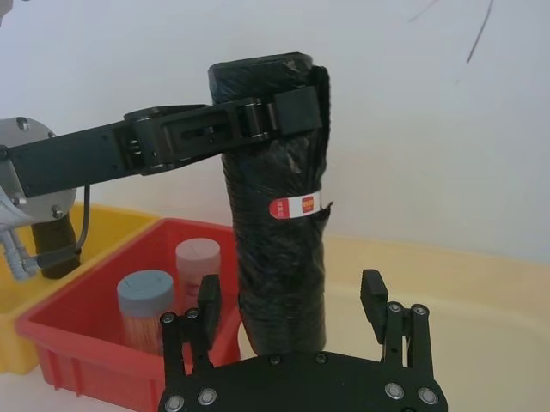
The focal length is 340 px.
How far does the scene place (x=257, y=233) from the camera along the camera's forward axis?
0.177m

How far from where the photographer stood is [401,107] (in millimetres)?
437

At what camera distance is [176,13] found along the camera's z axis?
0.460 m

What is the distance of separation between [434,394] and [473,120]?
417mm

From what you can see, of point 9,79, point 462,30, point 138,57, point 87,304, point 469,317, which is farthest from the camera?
point 9,79

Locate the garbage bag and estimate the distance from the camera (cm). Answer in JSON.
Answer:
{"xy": [278, 249], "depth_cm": 17.8}

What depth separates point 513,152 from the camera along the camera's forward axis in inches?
16.80

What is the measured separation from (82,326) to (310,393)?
1.078 ft

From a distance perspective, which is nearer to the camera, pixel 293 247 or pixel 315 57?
pixel 293 247

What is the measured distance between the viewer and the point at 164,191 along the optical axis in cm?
56.2

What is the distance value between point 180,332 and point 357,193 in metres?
0.390

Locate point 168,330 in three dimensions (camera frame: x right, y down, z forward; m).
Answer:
(-0.044, 0.052, 0.139)

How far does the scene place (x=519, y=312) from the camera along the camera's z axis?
0.431m

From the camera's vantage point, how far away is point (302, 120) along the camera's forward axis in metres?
0.152

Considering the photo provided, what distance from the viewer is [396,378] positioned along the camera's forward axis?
0.104 meters

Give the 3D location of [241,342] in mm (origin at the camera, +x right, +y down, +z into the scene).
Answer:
(-27, 107, 264)

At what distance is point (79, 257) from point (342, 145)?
1.314 ft

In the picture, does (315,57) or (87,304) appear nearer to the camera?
(87,304)
